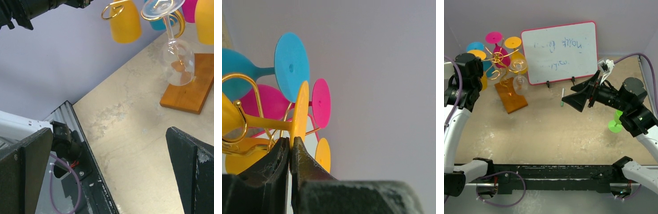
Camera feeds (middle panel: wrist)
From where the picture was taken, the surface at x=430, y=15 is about 430 millimetres away.
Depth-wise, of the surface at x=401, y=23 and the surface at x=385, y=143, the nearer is the surface at x=401, y=23.
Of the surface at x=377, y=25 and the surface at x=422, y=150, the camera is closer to the surface at x=377, y=25.
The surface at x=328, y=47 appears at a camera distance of 500 millimetres.
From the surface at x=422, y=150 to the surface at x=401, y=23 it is 336 millimetres.
